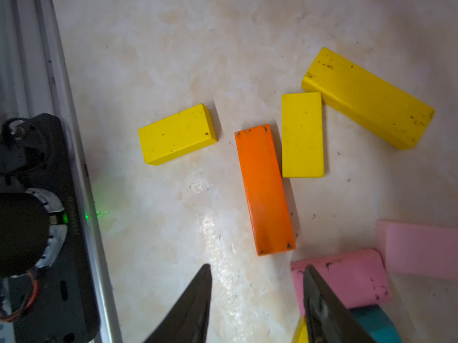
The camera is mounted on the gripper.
**Along the gripper's pointing direction, how far is the fingertip plane from the orange bar at 270,219, in cm? Just the number.**
5.2

**how far left or right do the fingers have to go to be in line with the orange bar at 270,219
Answer in cm. Just the number. Count left as positive.**
-1.2

